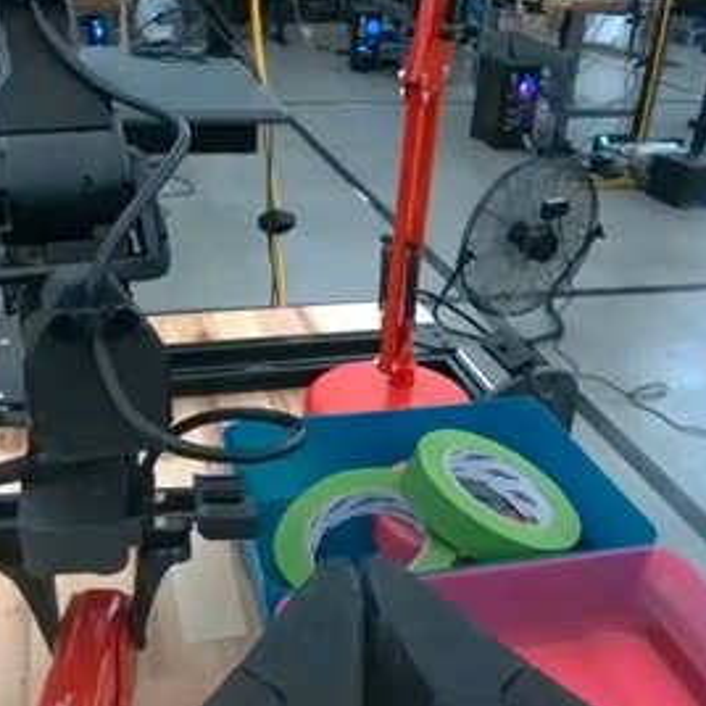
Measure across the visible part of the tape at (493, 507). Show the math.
True span ≈ 11.6 cm
Opposite edges: (409, 463), (571, 544)
Apparent span = √((571 - 409)² + (544 - 463)²) = 181 px
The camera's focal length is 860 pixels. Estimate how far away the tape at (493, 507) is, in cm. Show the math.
Distance = focal length × true span / apparent span = 860 × 11.6 / 181 = 55.1 cm
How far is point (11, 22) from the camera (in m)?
0.415
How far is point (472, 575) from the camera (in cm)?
49.7
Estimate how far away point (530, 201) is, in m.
2.776
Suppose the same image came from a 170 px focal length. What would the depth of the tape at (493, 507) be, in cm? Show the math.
Distance = focal length × true span / apparent span = 170 × 11.6 / 181 = 10.9 cm
